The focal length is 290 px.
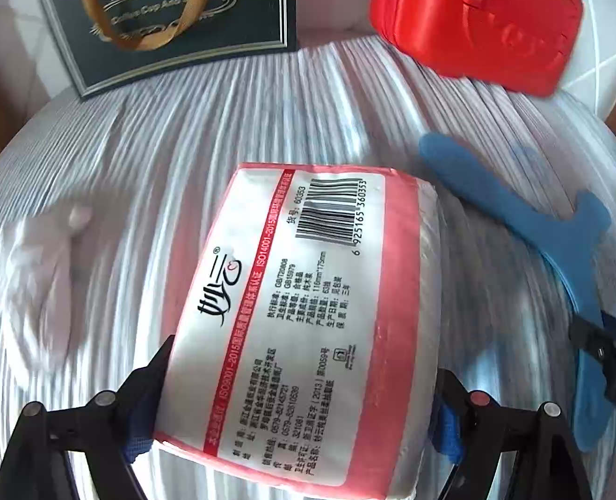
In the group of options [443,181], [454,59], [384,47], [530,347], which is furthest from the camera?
[384,47]

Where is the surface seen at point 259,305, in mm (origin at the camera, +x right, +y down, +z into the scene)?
(-15, 17, 87)

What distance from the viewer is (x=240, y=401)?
73 millimetres

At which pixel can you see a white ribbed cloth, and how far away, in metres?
[207,141], 0.195 metres

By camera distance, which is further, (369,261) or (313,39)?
(313,39)

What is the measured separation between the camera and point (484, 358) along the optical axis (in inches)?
4.99

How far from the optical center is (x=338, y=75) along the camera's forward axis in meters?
0.25

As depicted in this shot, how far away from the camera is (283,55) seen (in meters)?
0.27

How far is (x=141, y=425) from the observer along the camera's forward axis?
0.06 meters

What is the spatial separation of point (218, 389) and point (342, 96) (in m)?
0.24

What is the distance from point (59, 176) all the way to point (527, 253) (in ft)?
1.27

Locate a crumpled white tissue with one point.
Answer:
(39, 282)

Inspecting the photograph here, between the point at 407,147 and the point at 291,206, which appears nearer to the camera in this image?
the point at 291,206

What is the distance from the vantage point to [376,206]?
10.3 cm

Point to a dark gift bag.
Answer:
(170, 10)

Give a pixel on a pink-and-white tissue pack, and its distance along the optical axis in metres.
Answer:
(300, 319), 0.084 metres

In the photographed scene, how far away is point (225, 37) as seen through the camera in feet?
0.77

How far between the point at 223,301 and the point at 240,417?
37mm

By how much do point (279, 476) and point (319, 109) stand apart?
0.785 feet

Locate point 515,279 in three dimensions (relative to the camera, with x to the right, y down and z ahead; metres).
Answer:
(0.135, 0.018, 0.151)

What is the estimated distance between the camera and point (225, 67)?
0.26m
